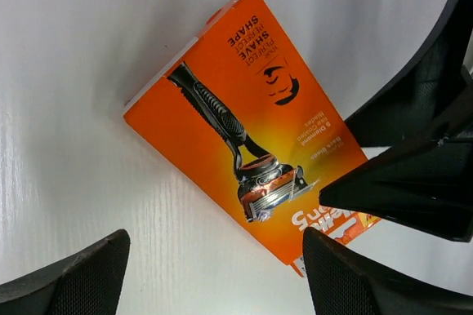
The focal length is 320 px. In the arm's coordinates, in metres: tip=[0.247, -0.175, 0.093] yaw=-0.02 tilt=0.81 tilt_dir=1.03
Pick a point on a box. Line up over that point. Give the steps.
Box: at (236, 112)
Spot straight below the gripper: (157, 201)
Gap right in the image ≈ 0.040 m
Gap up in the image ≈ 0.060 m
Image right, in the arm's axes = (cos(yaw), sin(yaw)) = (cos(-0.02), sin(-0.02)) = (1.000, -0.020)
Image up, in the arm's axes = (-sin(yaw), cos(yaw)) = (0.020, 1.000)
Move = gap right × image right + gap up × image up = 0.040 × (1.000, -0.020) + 0.060 × (0.020, 1.000) = (0.041, 0.059) m
Goal = tip + move = (0.247, -0.175) + (0.041, 0.059) = (0.288, -0.116) m
Length of the move = √(0.041² + 0.059²) = 0.072 m
Lined up before moving (within 0.02 m)? 0.072 ≥ 0.02, so no
